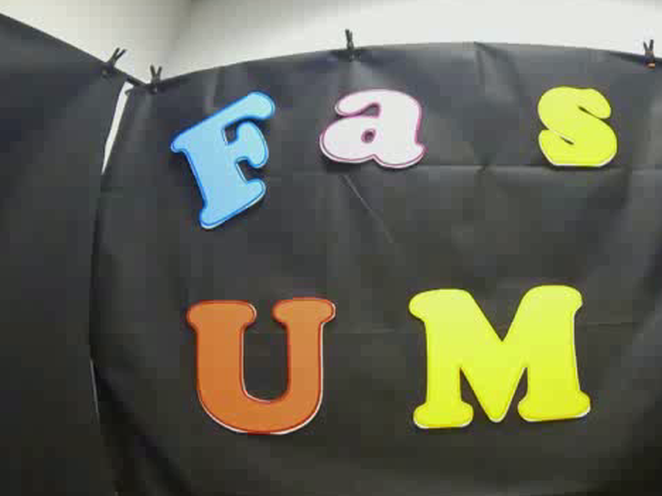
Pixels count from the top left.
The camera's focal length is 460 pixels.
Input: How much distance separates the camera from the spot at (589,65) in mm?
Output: roughly 850 mm
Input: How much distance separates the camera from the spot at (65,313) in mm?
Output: roughly 787 mm
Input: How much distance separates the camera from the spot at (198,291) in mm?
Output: roughly 880 mm
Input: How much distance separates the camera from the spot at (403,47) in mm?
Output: roughly 952 mm
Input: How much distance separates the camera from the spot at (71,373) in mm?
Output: roughly 761 mm
